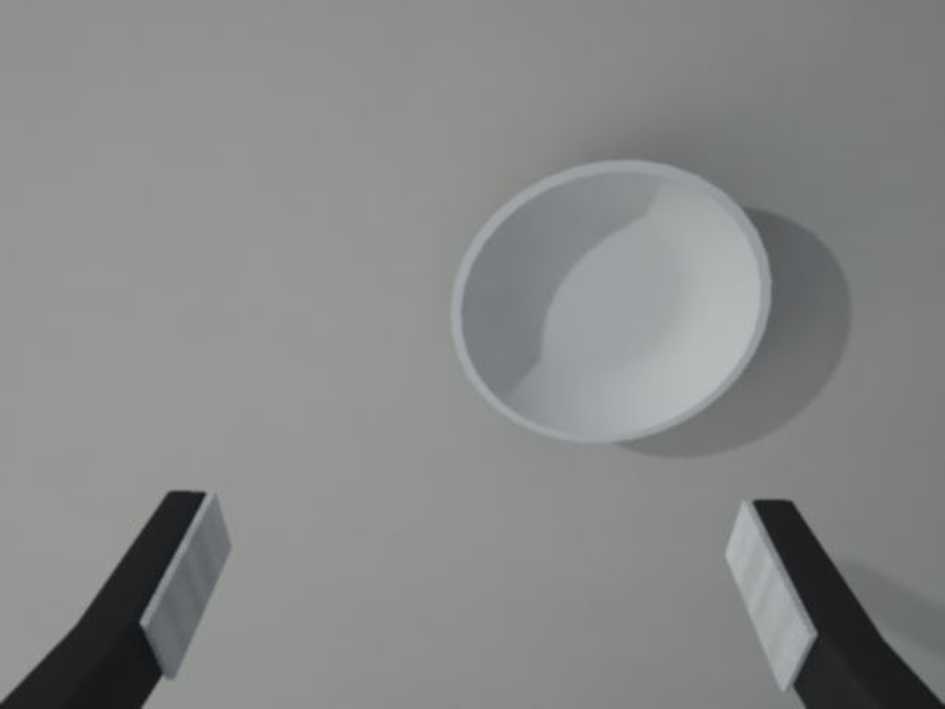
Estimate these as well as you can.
How far is point (424,71) beyond where the jaws currently end, along the gripper axis?
Roughly 3.9 inches.
How far is the bowl near (610,302) beyond where the jaws currently end, along the gripper axis?
Roughly 3.7 inches.
How far is point (222,68) beyond where the jaws currently end, along the gripper axis?
Roughly 4.0 inches.
How far is point (34,658) beyond where the jaws currently end, along the gripper axis?
Roughly 4.0 inches.
Could you work out how far sideways the hand needs to shift to line up with the bowl near (610,302)?
Right by 1.6 inches.
